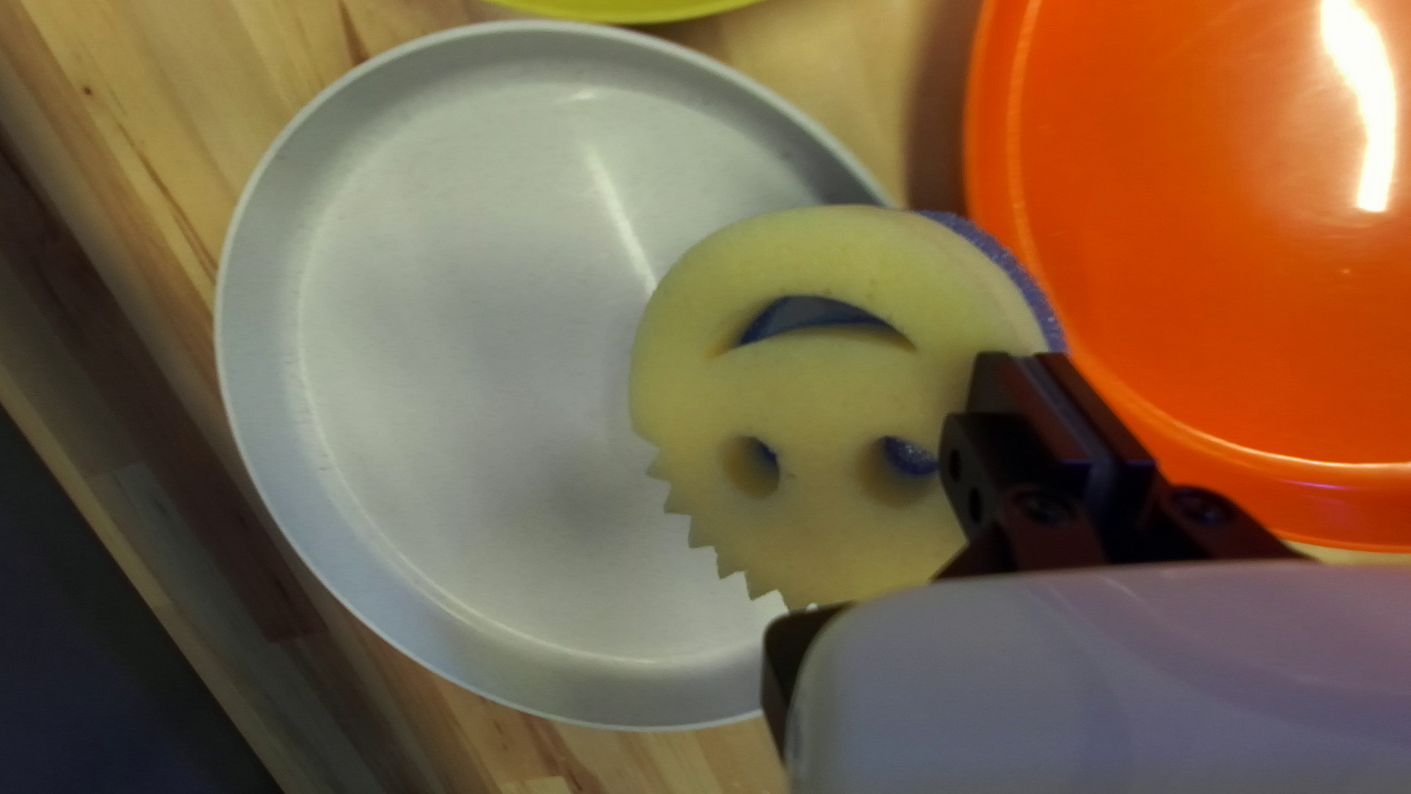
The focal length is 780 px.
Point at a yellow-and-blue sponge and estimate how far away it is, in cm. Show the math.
Location: (822, 397)
Edge pixels: (737, 572), (903, 212)
Span in the image = sqrt((903 - 737)^2 + (572 - 212)^2) = 396 px
Physical span: about 9.1 cm
Depth = focal length * physical span / span in the image = 780 * 9.1 / 396 = 17.9 cm
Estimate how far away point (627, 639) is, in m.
0.315
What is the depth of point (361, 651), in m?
0.347
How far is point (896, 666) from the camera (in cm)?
7.1
